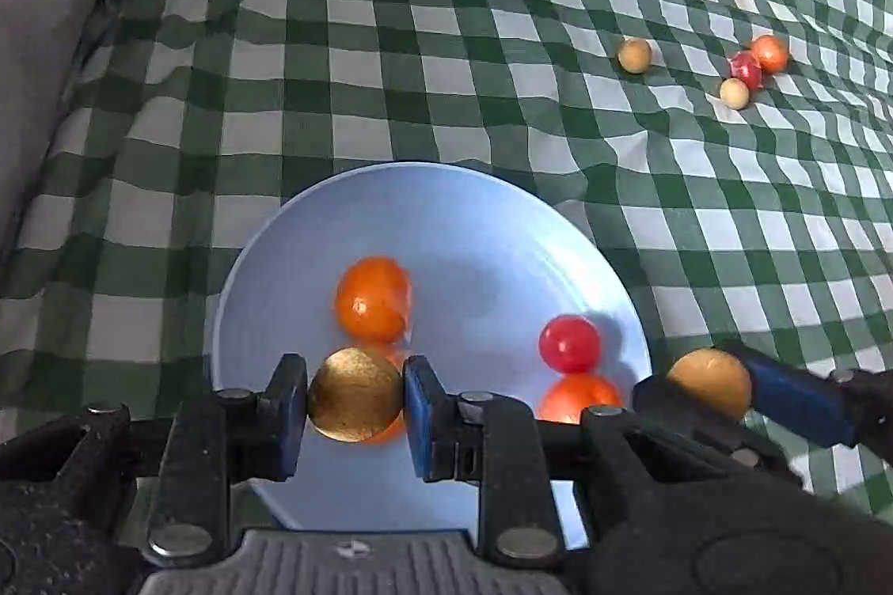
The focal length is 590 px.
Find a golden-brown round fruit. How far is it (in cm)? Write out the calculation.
Location: (358, 385)
Edges: (355, 347), (355, 441)
Size in the image = 441 - 347 = 94 px
Real size ≈ 2.3 cm
Depth = focal length × real size / size in the image = 590 × 2.3 / 94 = 14.4 cm
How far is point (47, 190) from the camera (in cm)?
26.1
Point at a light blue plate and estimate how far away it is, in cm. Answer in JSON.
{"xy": [494, 264], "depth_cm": 28.0}
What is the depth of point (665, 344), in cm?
27.4
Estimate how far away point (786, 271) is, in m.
0.318
